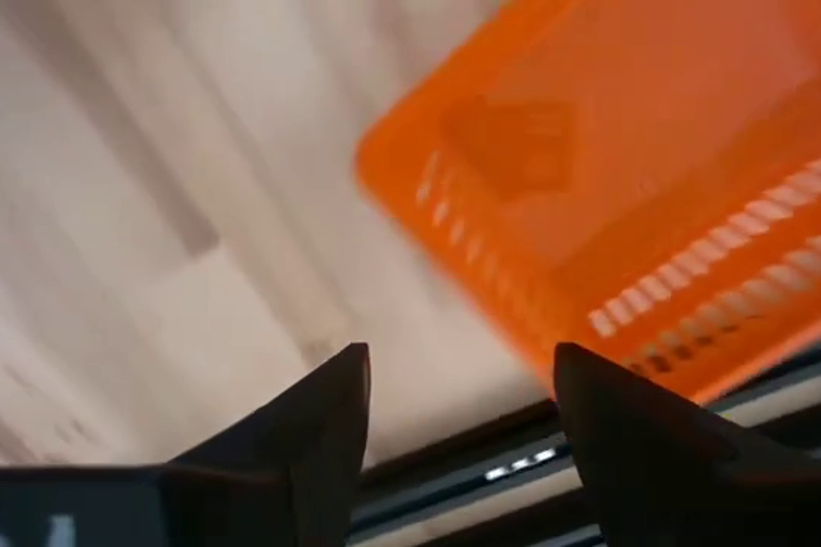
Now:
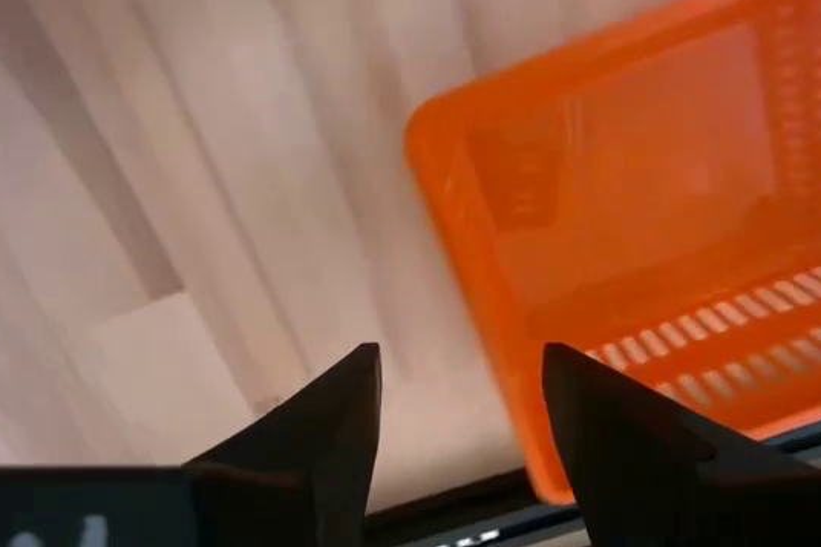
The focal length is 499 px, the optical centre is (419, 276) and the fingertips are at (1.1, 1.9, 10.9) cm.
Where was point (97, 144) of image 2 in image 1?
[120, 112]
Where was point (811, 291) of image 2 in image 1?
out of view
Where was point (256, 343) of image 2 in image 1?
[296, 290]
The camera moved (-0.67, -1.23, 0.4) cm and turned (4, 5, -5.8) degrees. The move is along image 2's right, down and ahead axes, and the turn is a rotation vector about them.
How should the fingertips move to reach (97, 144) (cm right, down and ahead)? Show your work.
In image 1: (120, 112)
Lens distortion: small
Corrected for the turn = (120, 112) rotated by (-4, -5, 5.8) degrees = (83, 109)
Shift in y = 109 - 144 = -35 px
Pixels from centre = 109 - 276 = -167 px
Depth = (focal length · move down - pixels from centre · move ahead) / shift = (499 · (-1.23) - (-167) · 0.4) / (-35) = (-613.77 - (-66.8)) / (-35) = -546.97 / (-35) = 15.6 cm
Right of the camera ≈ -10.2 cm
Down from the camera ≈ -4.2 cm
Offset = (right, down, depth) - fingertips = (-10.2, -4.2, 15.6) - (1.1, 1.9, 10.9) = (-11.3, -6.1, 4.7) cm
Between the fingers? no
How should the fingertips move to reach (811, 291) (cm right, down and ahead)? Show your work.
In image 1: out of view, so can't triangulate
Estimated depth ≈ 17.9 cm
Right of the camera ≈ 14.3 cm
Down from the camera ≈ 0.6 cm
Offset = (right, down, depth) - fingertips = (14.3, 0.6, 17.9) - (1.1, 1.9, 10.9) = (13.2, -1.3, 7.0) cm
Between the fingers? no
